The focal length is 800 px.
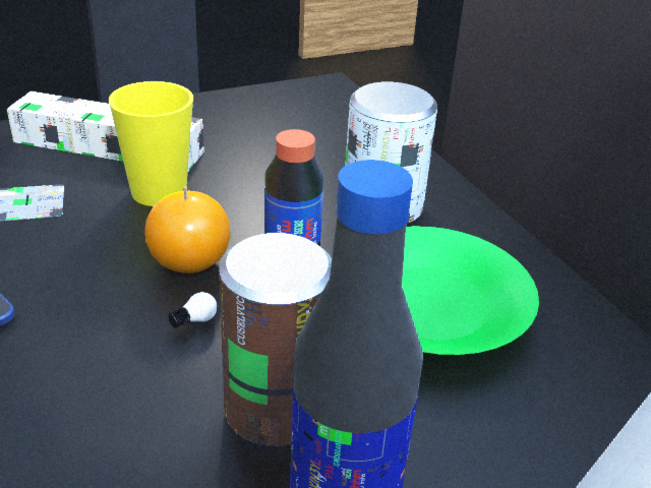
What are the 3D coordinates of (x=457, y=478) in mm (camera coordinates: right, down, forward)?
(80, 143, 486)

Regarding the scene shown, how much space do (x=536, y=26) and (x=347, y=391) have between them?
684mm

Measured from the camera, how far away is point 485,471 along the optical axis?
1.612ft

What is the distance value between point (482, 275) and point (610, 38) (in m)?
0.332

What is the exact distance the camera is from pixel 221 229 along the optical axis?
24.29 inches

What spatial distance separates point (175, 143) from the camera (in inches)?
26.97

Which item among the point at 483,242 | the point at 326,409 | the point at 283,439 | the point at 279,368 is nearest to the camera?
the point at 326,409

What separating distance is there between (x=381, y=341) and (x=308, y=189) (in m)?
0.287

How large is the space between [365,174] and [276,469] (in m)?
0.237

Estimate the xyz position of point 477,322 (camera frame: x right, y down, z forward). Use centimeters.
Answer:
(11.5, 5.9, 60.1)

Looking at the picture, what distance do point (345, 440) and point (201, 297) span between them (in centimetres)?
24.5

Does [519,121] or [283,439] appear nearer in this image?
[283,439]

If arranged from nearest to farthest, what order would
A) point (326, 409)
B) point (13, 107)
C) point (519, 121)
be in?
point (326, 409), point (13, 107), point (519, 121)

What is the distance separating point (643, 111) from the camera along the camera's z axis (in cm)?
79.3

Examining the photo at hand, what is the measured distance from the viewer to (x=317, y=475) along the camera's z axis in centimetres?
38.5

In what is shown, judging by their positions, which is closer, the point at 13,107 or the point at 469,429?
the point at 469,429

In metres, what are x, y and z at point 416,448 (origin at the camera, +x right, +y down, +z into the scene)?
(0.057, 0.129, 0.503)

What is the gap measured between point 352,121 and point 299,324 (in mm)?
275

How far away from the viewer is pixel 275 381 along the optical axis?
46.2cm

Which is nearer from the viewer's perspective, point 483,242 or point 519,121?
point 483,242

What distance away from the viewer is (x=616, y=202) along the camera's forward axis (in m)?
0.853

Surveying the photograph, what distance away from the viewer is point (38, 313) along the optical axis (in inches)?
23.29

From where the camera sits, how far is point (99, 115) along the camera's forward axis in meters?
0.778
